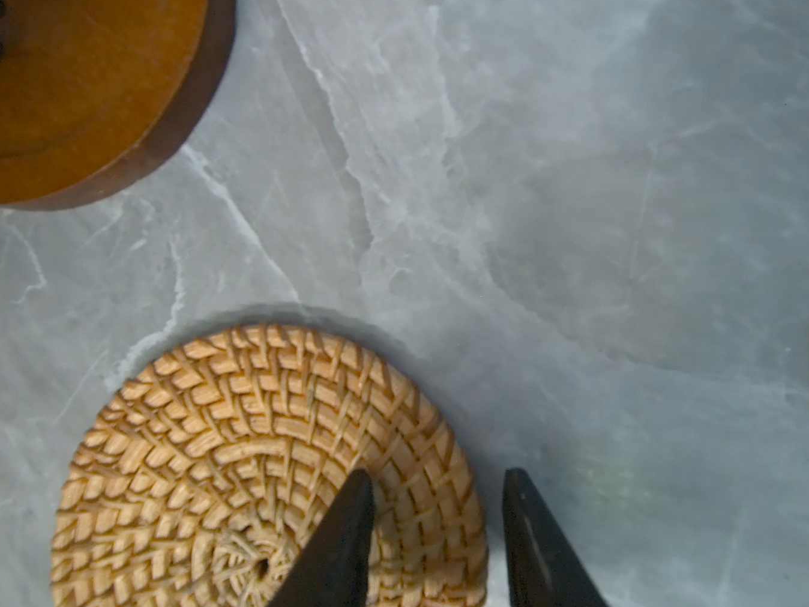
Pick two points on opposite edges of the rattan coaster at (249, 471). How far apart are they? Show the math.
True size ≈ 10.2 cm
Edge pixels: (66, 477), (473, 477)
Size in pixels = 473 - 66 = 407 px
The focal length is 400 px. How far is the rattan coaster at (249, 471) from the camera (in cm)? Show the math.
Depth = focal length * true size / size in pixels = 400 * 10.2 / 407 = 10.0 cm
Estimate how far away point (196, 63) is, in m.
0.101
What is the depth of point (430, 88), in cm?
10.5
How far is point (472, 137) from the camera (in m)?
0.104
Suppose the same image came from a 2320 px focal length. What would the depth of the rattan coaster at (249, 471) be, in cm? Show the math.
Depth = focal length * true size / size in pixels = 2320 * 10.2 / 407 = 58.1 cm
